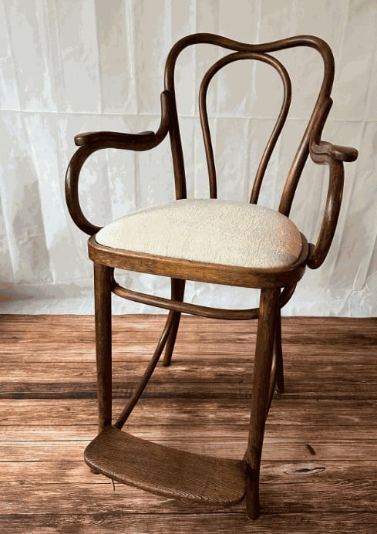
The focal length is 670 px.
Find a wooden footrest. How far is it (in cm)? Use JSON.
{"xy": [166, 469], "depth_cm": 114.9}
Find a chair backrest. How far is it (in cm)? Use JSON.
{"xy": [281, 119], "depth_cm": 131.9}
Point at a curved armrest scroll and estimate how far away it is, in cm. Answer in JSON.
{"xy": [107, 142], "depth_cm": 114.6}
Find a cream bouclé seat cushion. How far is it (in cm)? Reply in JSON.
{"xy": [208, 234], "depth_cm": 108.7}
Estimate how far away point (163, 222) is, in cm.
112.9
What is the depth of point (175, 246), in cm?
107.0
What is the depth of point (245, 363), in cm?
159.9
